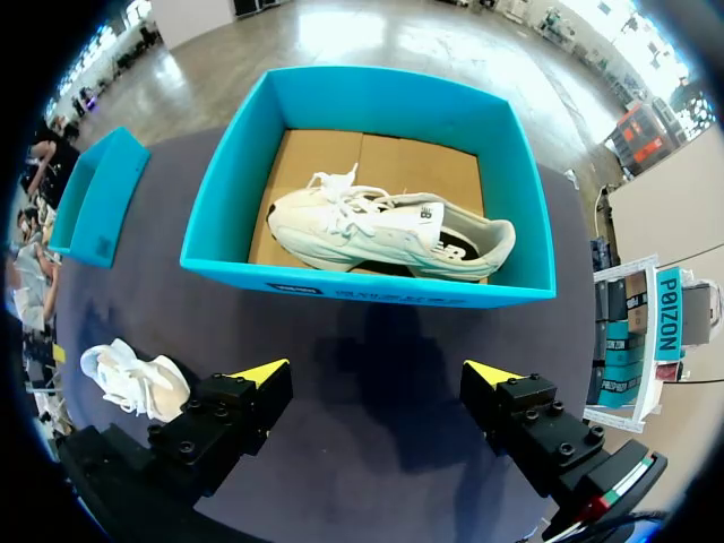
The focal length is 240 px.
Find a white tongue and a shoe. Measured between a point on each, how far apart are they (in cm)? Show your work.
White tongue: pixel (423, 217), depth ≈ 21.8 cm
Shoe: pixel (335, 225), depth ≈ 23.6 cm
Difference in the image plane ≈ 8.7 cm
Depth difference = 23.6 − 21.8 = 1.8 cm
Total distance = √(difference in the image plane² + depth difference²) = √(8.7² + 1.8²) = 8.9 cm
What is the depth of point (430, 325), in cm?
31.8
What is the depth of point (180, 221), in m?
0.308
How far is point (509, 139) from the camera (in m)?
0.263
